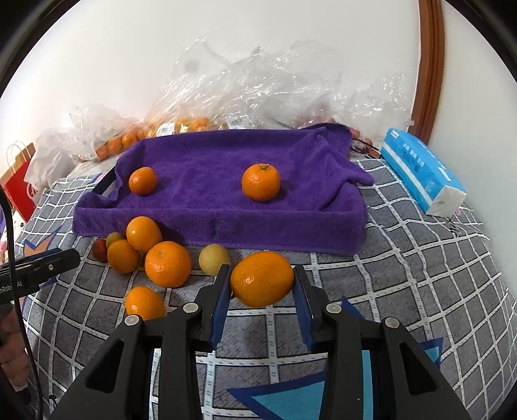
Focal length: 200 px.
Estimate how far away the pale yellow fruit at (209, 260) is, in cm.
16.4
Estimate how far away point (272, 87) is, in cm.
29.0
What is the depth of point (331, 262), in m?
0.167
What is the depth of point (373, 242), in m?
0.174
